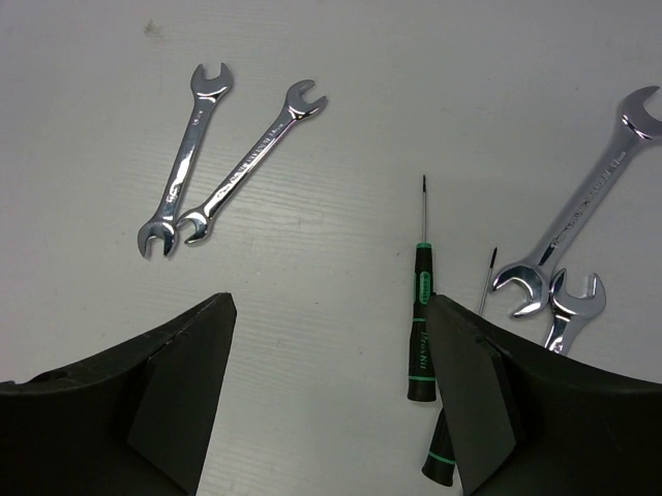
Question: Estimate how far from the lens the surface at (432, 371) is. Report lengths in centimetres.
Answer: about 24.2 cm

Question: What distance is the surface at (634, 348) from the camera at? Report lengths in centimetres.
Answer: about 24.0 cm

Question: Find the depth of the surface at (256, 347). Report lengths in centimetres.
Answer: about 26.9 cm

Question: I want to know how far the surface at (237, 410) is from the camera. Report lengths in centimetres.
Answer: about 26.2 cm

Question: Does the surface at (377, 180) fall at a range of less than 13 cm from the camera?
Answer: no

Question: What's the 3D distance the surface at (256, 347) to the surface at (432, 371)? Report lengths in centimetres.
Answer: about 11.3 cm

